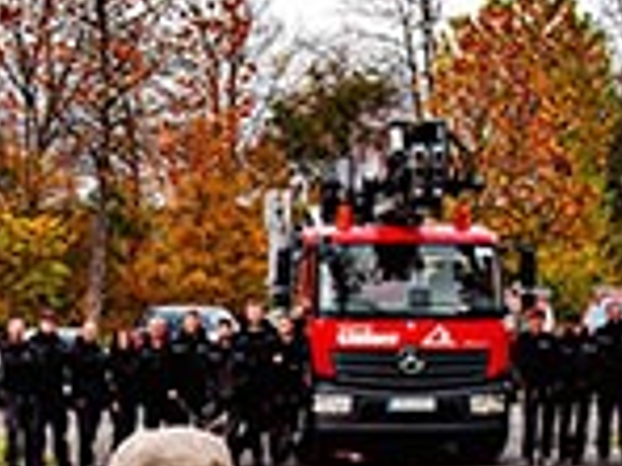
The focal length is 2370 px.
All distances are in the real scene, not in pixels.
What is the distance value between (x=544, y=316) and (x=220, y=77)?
91.5 ft

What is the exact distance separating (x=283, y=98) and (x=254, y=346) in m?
39.1

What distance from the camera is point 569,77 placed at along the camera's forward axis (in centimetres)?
5830

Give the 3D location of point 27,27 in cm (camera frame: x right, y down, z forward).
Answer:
(-565, -410, 4691)

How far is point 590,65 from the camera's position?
203 ft

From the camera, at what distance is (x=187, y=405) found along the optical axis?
2409 centimetres

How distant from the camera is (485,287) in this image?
24.5 m

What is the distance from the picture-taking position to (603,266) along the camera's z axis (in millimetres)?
50062

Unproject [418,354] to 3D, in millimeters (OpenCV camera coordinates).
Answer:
(1066, 1224, 23938)

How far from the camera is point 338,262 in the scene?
24.4m

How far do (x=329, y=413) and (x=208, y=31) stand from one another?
75.2 ft

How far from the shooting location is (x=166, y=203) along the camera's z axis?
51.5 metres

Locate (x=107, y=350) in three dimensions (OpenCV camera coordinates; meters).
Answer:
(-2.20, 1.26, 25.39)

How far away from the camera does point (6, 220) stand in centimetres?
4913

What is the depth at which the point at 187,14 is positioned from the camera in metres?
44.4
